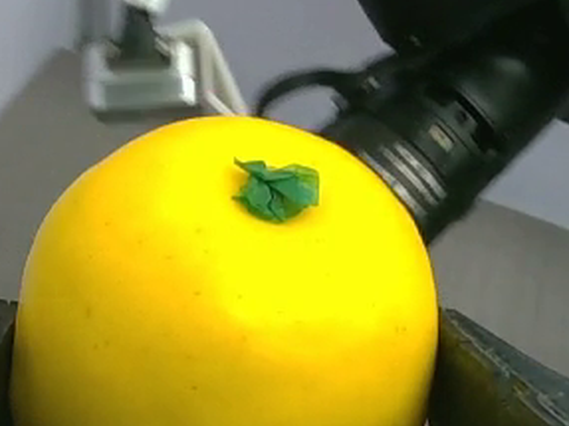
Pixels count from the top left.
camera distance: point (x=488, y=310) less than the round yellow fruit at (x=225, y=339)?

no

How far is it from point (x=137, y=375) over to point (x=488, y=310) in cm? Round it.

~64 cm

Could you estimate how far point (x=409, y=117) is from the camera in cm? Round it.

~27 cm

